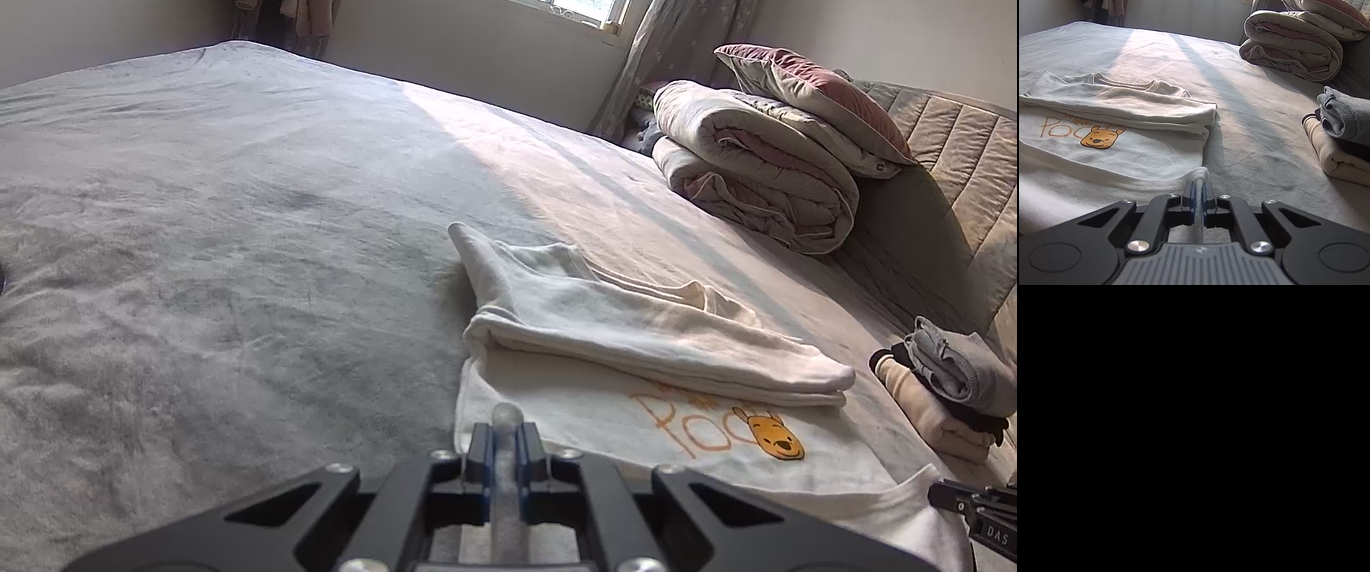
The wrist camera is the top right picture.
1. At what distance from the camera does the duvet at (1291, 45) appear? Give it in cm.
79.4 centimetres.
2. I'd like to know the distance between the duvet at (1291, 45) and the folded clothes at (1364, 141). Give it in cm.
75.5 centimetres.
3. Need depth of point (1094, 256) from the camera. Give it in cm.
5.0 centimetres.
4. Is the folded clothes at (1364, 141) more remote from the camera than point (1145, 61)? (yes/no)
No.
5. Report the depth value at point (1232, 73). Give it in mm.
610 millimetres.
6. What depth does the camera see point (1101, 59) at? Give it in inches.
22.1 inches.
